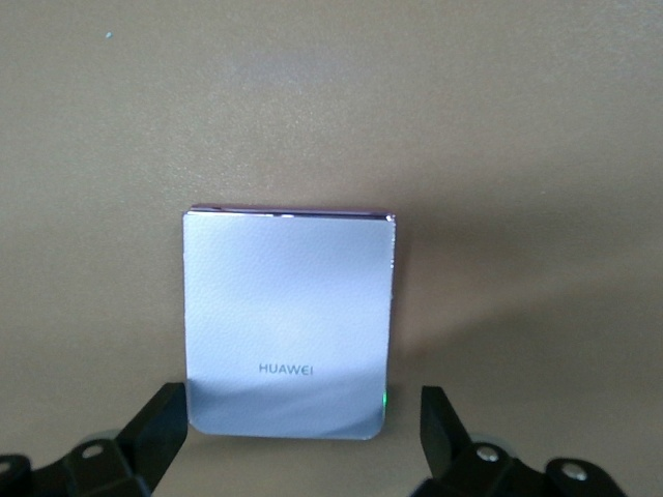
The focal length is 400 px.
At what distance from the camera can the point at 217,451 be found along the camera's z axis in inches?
6.70

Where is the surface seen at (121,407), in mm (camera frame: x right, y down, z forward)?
(-91, 67, 170)

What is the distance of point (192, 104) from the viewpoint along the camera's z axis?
0.492ft

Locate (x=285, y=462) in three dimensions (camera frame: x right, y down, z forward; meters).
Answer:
(-0.021, 0.090, 0.169)

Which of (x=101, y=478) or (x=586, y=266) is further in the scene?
(x=586, y=266)

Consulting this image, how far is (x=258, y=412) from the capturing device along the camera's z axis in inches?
6.02

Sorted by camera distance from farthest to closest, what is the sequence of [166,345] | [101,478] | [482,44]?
[166,345] → [482,44] → [101,478]

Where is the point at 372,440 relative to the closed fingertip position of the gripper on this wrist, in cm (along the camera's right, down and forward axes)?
(2.7, 1.9, 0.1)

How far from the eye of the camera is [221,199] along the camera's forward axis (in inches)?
6.08

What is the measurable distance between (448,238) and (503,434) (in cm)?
8.4

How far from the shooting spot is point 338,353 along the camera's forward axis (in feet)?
0.484

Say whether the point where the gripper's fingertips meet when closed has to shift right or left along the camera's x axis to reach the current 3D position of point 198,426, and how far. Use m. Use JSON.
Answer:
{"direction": "left", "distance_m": 0.042}

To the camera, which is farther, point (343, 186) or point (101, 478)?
point (343, 186)

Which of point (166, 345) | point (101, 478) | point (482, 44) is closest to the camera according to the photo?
point (101, 478)

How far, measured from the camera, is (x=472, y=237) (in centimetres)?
15.1

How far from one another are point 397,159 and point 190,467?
155 millimetres

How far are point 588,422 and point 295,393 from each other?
11.7cm

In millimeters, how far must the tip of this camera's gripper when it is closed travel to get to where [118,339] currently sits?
82

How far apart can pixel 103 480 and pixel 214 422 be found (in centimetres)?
6.2

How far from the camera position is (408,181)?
0.149m

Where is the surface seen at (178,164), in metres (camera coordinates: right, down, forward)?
(-0.060, -0.033, 0.153)

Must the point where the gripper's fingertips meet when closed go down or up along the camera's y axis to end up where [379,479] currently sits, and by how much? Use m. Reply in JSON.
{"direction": "down", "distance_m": 0.037}

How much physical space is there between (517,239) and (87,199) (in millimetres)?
168

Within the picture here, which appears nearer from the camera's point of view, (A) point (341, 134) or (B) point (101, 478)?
(B) point (101, 478)

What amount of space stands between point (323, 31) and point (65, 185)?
0.116 meters

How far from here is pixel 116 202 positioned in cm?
15.7

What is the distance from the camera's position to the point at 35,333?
16.7 cm
